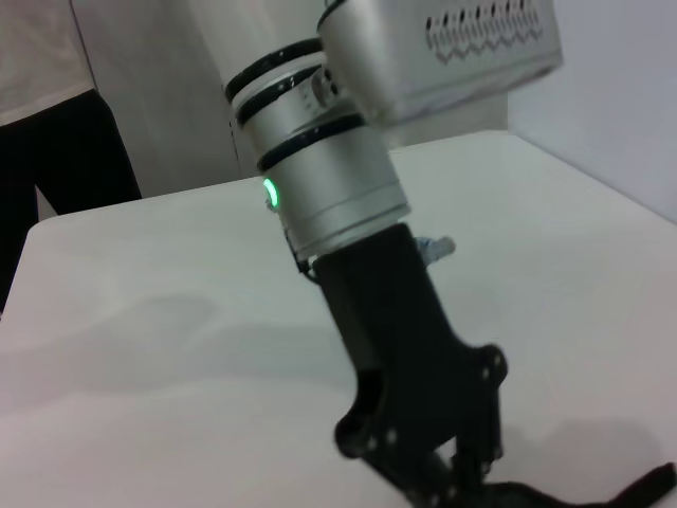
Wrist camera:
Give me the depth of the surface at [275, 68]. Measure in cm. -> Depth: 26.5 centimetres.
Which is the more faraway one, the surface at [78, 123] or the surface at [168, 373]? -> The surface at [78, 123] is further.
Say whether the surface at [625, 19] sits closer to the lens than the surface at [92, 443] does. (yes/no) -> no
